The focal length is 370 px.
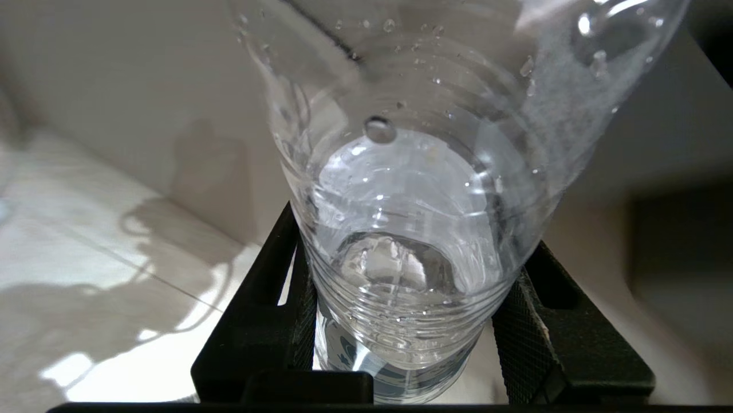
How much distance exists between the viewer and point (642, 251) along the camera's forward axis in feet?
1.864

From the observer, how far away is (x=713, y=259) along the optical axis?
494 millimetres

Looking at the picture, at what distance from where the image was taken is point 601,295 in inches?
23.44

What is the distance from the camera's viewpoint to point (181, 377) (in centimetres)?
66.2

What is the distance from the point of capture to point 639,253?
1.883ft

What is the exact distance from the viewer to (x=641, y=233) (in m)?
0.562
